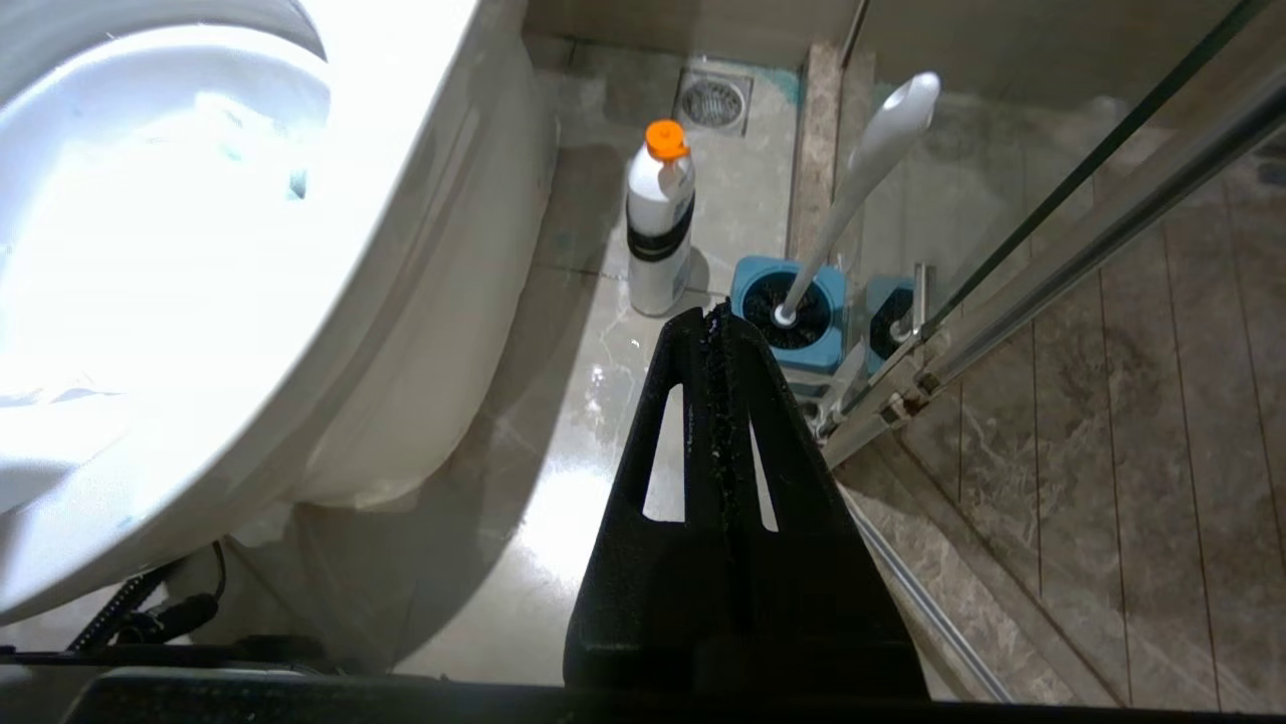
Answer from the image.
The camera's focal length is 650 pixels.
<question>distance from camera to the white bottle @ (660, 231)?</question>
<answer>~58.8cm</answer>
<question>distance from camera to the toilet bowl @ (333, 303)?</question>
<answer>~32.0cm</answer>
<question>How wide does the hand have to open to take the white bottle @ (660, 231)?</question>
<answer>~6.4cm</answer>
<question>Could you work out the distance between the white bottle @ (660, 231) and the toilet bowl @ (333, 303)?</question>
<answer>~32.9cm</answer>
